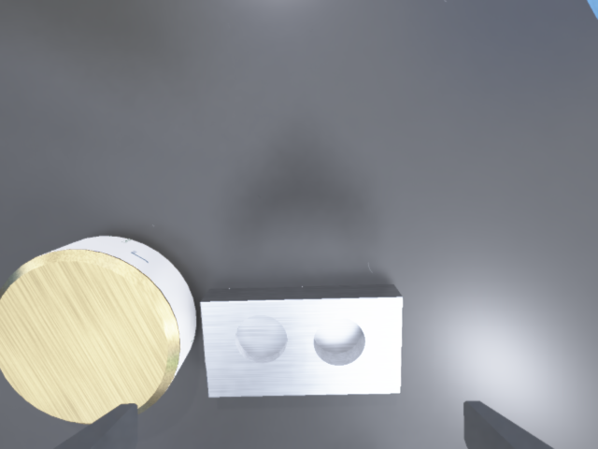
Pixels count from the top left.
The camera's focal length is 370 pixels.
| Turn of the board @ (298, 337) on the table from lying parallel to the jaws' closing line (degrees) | 1 |
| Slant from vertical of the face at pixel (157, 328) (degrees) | 90 |
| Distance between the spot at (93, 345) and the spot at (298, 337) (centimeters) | 9 |
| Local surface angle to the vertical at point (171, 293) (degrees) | 0 |
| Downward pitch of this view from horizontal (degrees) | 79 |
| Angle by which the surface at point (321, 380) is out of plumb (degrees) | 90 |
